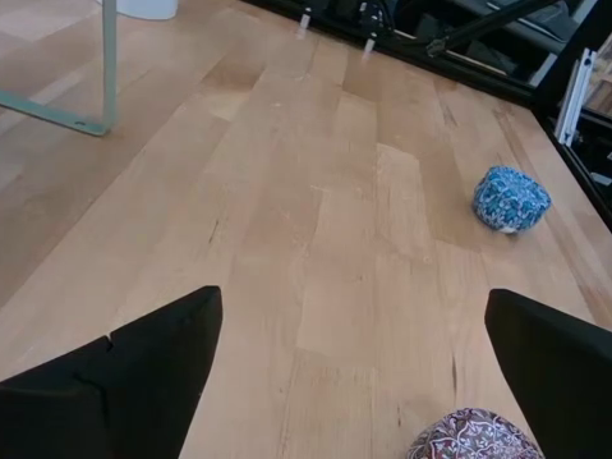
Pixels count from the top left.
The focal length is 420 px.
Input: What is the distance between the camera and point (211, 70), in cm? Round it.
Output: 44 centimetres
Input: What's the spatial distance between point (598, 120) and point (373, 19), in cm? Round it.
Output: 43 centimetres
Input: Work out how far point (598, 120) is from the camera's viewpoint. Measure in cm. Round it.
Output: 71 centimetres
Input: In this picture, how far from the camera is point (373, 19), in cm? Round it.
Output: 67 centimetres
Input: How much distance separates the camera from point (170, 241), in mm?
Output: 258 millimetres
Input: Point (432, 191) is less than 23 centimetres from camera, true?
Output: no
